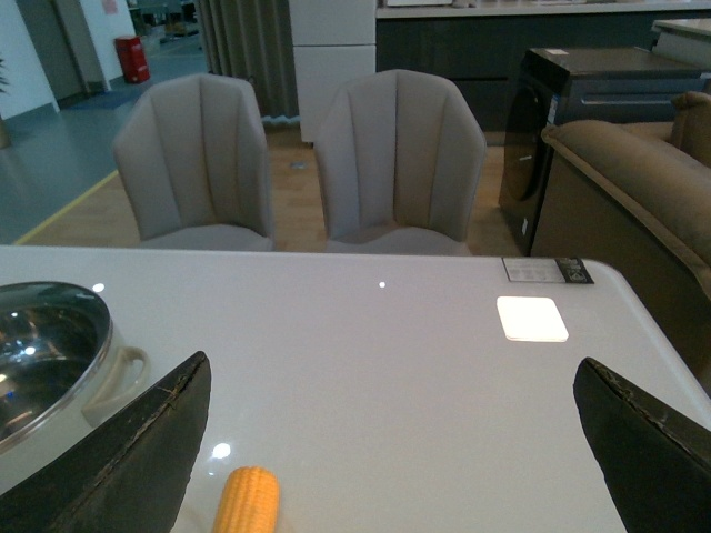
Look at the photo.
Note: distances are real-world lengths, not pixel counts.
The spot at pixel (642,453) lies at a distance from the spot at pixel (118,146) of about 1419 mm.
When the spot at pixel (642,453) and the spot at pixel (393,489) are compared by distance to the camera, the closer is the spot at pixel (642,453).
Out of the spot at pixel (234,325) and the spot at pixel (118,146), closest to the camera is the spot at pixel (234,325).
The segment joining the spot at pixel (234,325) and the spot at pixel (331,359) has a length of 162 mm.
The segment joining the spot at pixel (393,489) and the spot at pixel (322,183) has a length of 929 mm.
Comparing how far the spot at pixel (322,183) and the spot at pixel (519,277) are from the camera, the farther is the spot at pixel (322,183).
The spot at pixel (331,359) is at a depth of 597 mm.
